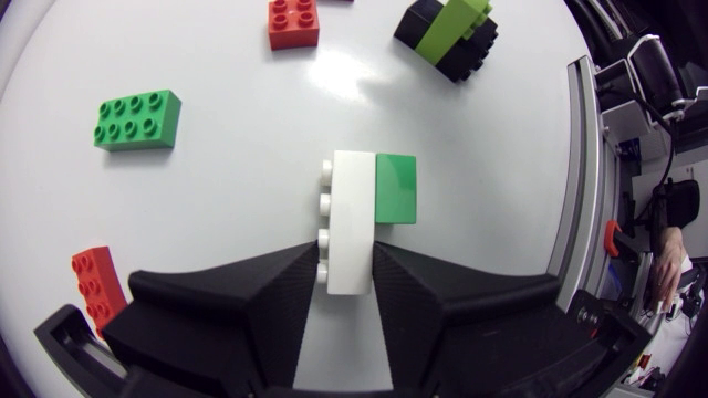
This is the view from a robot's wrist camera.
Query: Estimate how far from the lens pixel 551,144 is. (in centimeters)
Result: 17
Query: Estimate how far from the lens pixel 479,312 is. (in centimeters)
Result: 4
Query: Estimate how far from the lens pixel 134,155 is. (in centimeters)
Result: 12
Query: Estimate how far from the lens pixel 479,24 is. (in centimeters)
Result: 11
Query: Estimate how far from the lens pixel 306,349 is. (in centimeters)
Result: 12
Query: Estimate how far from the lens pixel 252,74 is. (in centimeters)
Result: 14
